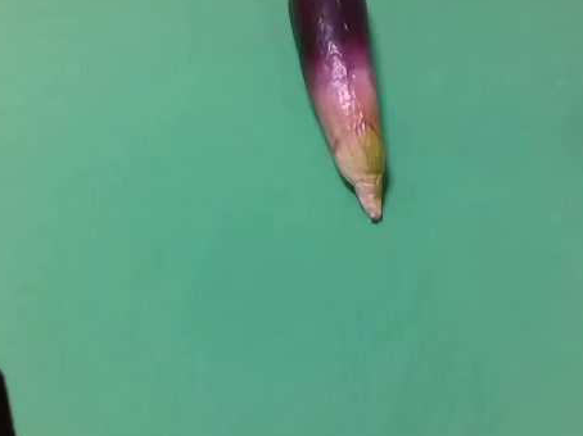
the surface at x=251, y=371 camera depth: 14.3 in.
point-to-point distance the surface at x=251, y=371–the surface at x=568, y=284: 6.7 in.
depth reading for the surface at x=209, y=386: 14.1 in.
